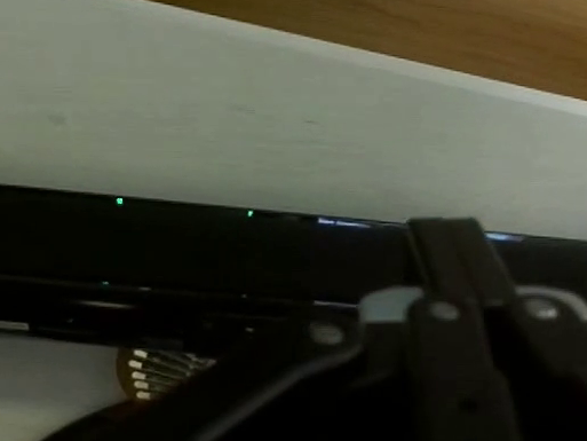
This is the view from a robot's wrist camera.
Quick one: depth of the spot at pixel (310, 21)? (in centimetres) 104.6 centimetres
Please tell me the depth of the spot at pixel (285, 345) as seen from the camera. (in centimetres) 12.0 centimetres
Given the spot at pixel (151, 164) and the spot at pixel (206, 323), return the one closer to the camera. the spot at pixel (206, 323)
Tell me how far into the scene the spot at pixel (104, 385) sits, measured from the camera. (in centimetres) 47.0 centimetres
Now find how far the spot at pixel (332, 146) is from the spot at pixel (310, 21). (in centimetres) 63.4 centimetres
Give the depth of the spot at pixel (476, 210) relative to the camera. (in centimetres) 45.7 centimetres
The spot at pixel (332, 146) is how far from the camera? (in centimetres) 44.9 centimetres
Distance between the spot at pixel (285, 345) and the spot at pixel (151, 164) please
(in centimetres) 34.1 centimetres
